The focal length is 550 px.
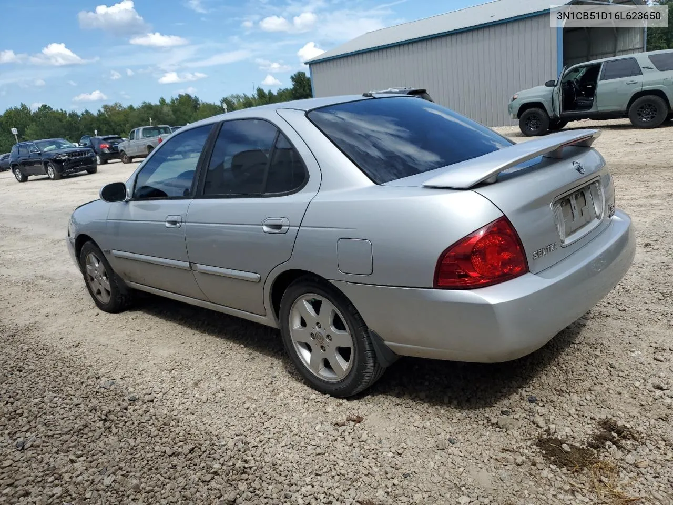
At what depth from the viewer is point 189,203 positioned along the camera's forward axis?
374 centimetres

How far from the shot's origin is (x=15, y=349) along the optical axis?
436cm

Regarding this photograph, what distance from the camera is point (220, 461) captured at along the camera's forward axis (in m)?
2.65

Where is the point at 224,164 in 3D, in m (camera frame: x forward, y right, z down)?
(3.60, -0.73, -0.57)

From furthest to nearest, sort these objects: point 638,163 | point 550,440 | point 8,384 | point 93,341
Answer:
point 638,163 > point 93,341 > point 8,384 > point 550,440

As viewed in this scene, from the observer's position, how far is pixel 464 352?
8.21 feet

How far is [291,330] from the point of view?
318 centimetres

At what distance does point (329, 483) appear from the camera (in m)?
2.43

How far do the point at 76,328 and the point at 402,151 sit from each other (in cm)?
331

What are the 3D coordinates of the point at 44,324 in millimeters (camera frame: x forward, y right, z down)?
(4930, -2595, 639)

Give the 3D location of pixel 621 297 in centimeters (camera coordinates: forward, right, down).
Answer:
(396, 204, 32)

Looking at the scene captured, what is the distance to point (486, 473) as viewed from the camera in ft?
7.76

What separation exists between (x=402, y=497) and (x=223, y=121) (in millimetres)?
2602

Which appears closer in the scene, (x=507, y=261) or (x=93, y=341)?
(x=507, y=261)

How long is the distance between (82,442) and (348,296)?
1.62 m

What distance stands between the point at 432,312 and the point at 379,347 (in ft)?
1.45

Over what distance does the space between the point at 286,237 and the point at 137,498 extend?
143 cm

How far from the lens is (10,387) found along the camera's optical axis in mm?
3662

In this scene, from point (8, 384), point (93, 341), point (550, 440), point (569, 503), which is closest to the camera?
point (569, 503)

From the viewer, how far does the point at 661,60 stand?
13633 millimetres

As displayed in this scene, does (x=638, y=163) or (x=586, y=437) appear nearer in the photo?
(x=586, y=437)

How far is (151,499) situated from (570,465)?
1.81m

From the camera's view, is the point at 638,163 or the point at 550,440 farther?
the point at 638,163
